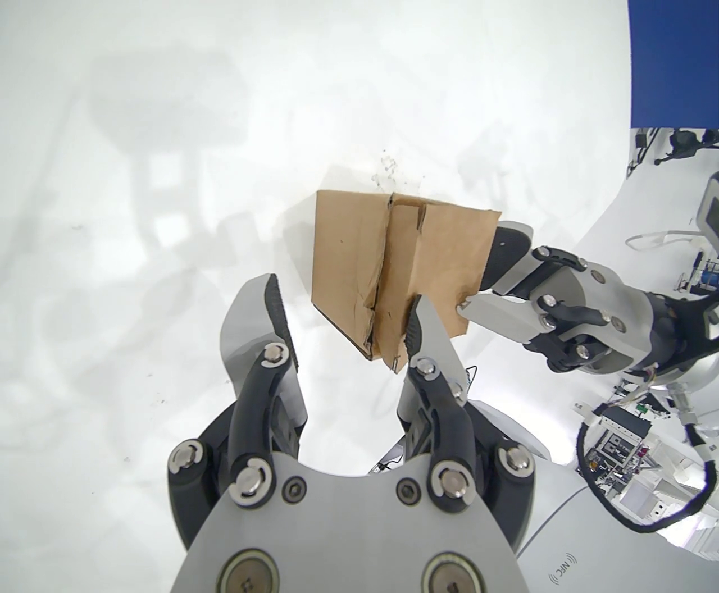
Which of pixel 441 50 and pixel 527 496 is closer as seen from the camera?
pixel 527 496

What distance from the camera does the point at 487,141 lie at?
0.754 ft

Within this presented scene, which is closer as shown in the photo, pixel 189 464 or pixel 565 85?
pixel 189 464

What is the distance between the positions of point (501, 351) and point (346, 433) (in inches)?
85.34

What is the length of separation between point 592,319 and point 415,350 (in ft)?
0.39

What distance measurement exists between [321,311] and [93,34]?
7.01 inches

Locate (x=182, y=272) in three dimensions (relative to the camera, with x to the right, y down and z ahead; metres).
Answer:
(-0.098, -0.018, 0.155)

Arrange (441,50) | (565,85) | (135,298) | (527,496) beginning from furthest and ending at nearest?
(565,85) > (441,50) > (135,298) > (527,496)

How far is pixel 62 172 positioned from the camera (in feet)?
0.35

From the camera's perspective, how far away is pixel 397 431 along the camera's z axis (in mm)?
338

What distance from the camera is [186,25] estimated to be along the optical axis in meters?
0.11

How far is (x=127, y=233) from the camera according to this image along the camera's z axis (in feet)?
0.44

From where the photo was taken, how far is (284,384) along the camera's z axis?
0.08 meters

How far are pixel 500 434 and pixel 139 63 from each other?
7.88 inches

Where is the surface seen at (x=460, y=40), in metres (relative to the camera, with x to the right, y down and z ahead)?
(0.080, -0.190, 0.181)

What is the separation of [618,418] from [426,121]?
766.6 cm

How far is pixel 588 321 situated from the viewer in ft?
0.48

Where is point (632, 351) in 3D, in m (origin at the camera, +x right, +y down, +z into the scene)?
(0.163, 0.028, 0.145)

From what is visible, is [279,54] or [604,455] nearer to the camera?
[279,54]

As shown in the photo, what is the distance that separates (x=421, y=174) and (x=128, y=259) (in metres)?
0.20

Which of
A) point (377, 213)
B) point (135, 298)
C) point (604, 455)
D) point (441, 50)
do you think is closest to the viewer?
point (377, 213)

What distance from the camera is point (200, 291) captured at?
0.16 meters

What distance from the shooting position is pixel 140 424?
0.580 feet
